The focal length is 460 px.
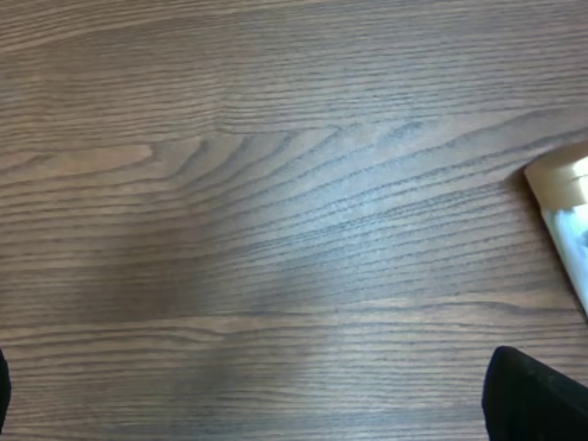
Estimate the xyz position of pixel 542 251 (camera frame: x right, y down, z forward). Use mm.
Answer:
(164, 21, 323)

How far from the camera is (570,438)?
2.76 inches

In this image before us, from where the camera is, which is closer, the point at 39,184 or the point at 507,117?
the point at 39,184

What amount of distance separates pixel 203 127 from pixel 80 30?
0.118 meters

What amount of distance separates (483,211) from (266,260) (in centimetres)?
15.0

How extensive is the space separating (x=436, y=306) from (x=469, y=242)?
49 millimetres

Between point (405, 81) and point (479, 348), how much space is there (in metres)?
0.186

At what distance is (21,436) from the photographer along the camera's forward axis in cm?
29.7

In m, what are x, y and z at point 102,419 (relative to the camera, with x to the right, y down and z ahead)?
(-0.132, 0.138, 0.301)

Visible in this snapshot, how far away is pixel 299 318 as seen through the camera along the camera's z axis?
31.2cm

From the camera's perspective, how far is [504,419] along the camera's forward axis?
8.4 cm

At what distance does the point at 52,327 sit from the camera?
0.301 meters

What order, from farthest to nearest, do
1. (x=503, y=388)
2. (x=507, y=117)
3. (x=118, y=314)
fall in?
(x=507, y=117)
(x=118, y=314)
(x=503, y=388)

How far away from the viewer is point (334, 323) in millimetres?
313

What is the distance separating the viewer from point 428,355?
315mm

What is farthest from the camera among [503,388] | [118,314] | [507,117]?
[507,117]

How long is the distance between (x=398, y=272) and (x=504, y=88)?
146mm

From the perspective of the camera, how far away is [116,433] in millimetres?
301

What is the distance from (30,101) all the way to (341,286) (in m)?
0.259

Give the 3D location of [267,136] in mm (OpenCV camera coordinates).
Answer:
(-19, -59, 316)

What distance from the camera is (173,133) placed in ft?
1.024
